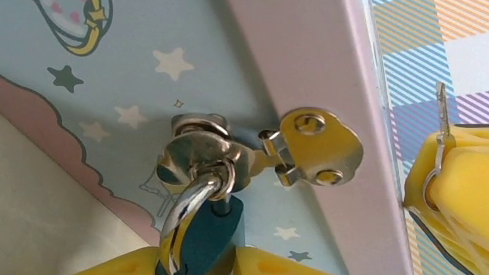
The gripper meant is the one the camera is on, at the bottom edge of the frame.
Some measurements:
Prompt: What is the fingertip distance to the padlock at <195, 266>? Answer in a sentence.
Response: Measured at the fingertips, my distance to the padlock at <195, 266> is 1.5 centimetres.

